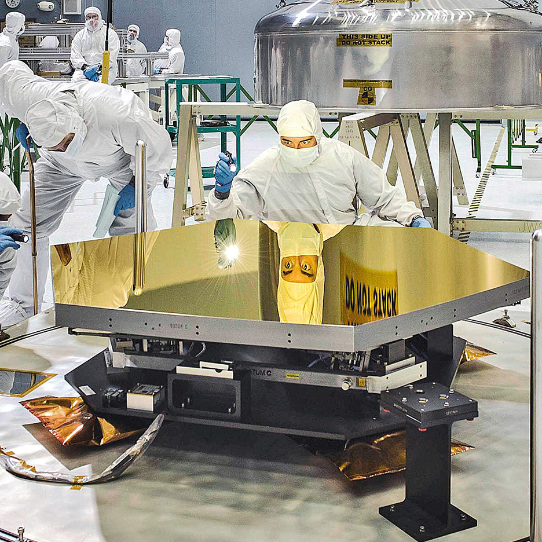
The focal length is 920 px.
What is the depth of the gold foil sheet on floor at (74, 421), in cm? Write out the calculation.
Edges: (21, 403), (142, 431)
Real span ≈ 34.2 cm
Apparent span = √((142 - 21)² + (431 - 403)²) = 124 px
Distance = focal length · real span / apparent span = 920 · 34.2 / 124 = 253.7 cm
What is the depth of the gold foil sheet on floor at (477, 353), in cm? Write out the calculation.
Edges: (460, 363), (495, 353)
Real span ≈ 12.4 cm
Apparent span = √((495 - 460)² + (363 - 353)²) = 36 px
Distance = focal length · real span / apparent span = 920 · 12.4 / 36 = 316.9 cm
